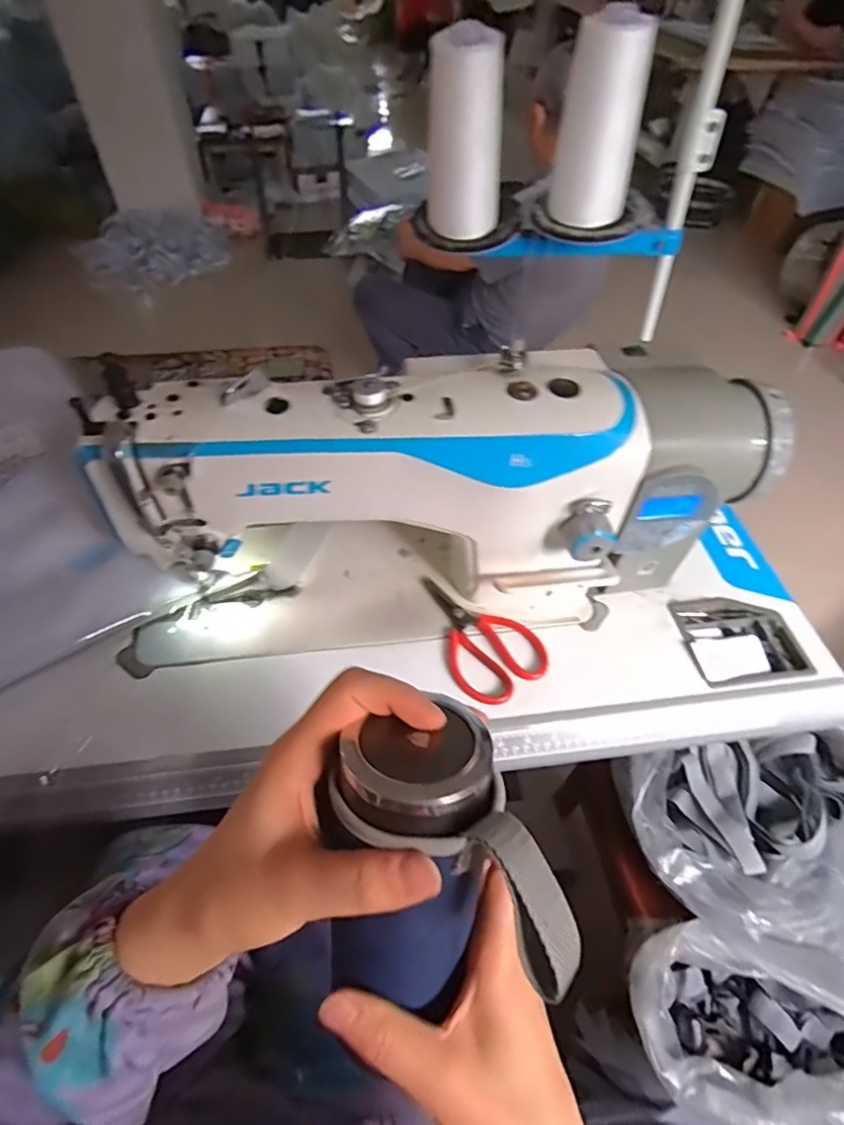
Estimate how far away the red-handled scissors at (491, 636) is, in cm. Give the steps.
Edges: (430, 595), (547, 653)
True size across the line of sight ≈ 13.4 cm
Apparent size = √((547 - 430)² + (653 - 595)²) = 131 px
Focal length ≈ 550 px
Depth = focal length · true size / apparent size = 550 · 13.4 / 131 = 56.3 cm
